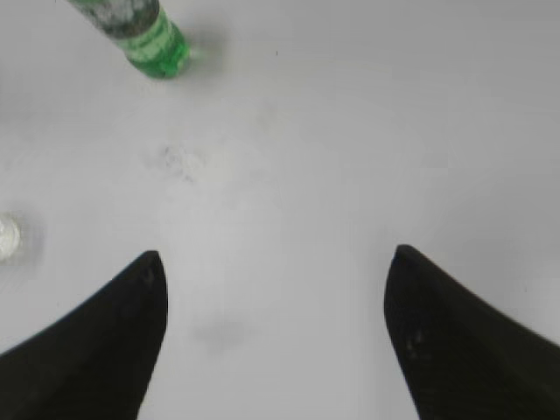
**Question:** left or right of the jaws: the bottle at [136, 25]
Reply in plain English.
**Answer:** Compared with the jaws, the bottle at [136, 25] is off to the left.

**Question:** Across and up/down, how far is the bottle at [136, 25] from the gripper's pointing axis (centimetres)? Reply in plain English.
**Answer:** The alignment correction needed for the bottle at [136, 25] in the gripper's frame is 11.1 cm to the left and 5.2 cm up.

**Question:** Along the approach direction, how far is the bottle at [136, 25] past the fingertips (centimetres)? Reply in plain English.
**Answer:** Along the tool axis, the bottle at [136, 25] sits beyond the tool tip by 28.7 cm.

